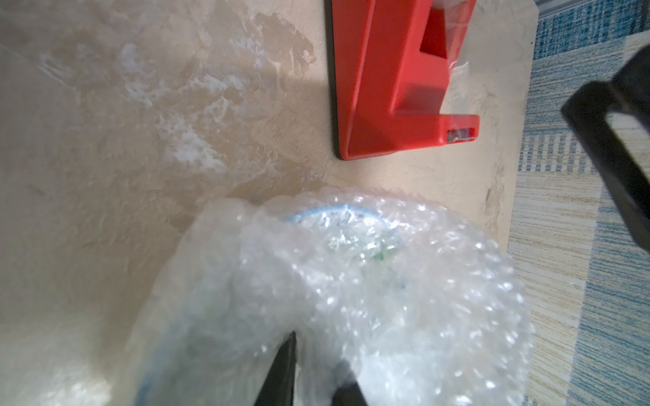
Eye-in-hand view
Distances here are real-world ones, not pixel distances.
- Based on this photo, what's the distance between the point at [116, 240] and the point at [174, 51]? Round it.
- 7 centimeters.
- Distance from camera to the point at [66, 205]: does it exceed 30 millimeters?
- Yep.
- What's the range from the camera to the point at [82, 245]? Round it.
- 9 centimeters.
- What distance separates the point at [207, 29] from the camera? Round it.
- 10 centimeters.
